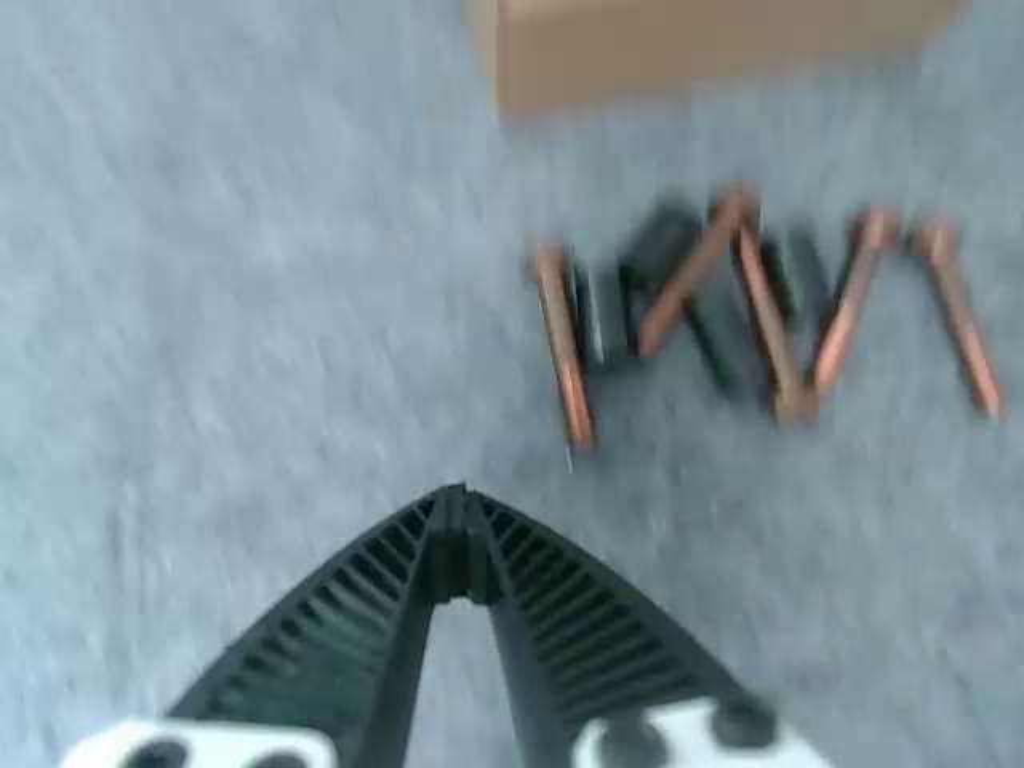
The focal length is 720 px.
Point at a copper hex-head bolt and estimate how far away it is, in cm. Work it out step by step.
Pixel: (936, 239)
Edges: (929, 219), (985, 413)
Apparent size = sqrt((985 - 929)**2 + (413 - 219)**2) = 202 px
Actual size ~ 7.2 cm
Depth = focal length * actual size / apparent size = 720 * 7.2 / 202 = 25.7 cm
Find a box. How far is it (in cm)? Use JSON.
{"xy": [552, 52], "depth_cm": 24.9}
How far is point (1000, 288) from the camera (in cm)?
27.1
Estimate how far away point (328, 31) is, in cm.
29.4
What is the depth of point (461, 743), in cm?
22.2
